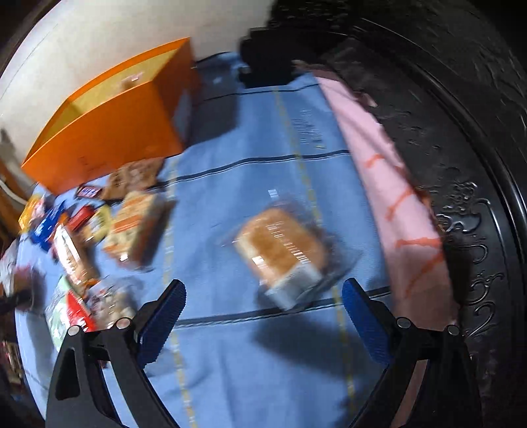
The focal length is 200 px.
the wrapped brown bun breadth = 63 mm
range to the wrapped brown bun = 154 mm
